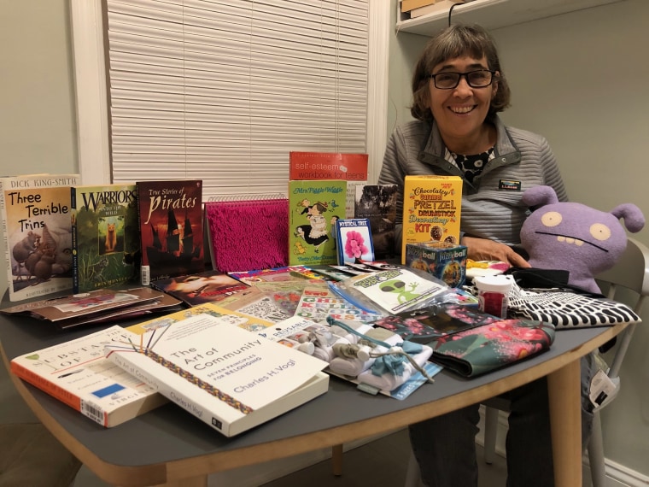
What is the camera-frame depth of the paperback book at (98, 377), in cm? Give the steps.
Edge pixels: (13, 373), (138, 334)
Physical size across the view ≈ 17.3 cm
Apparent size = √((138 - 13)² + (373 - 334)²) = 131 px
Focal length ≈ 490 px
Depth = focal length · physical size / apparent size = 490 · 17.3 / 131 = 64.7 cm
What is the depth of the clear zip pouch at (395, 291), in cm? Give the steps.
Edge pixels: (340, 284), (449, 290)
Physical size across the view ≈ 23.9 cm
Apparent size = √((449 - 340)² + (290 - 284)²) = 109 px
Depth = focal length · physical size / apparent size = 490 · 23.9 / 109 = 107.4 cm
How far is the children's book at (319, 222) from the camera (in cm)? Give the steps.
Edge pixels: (317, 180), (317, 265)
Physical size across the view ≈ 24.4 cm
Apparent size = 265 - 180 = 85 px
Depth = focal length · physical size / apparent size = 490 · 24.4 / 85 = 140.7 cm
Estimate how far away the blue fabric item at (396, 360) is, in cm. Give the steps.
Edge pixels: (373, 374), (422, 346)
Physical size across the view ≈ 7.9 cm
Apparent size = √((422 - 373)² + (374 - 346)²) = 56 px
Depth = focal length · physical size / apparent size = 490 · 7.9 / 56 = 69.1 cm
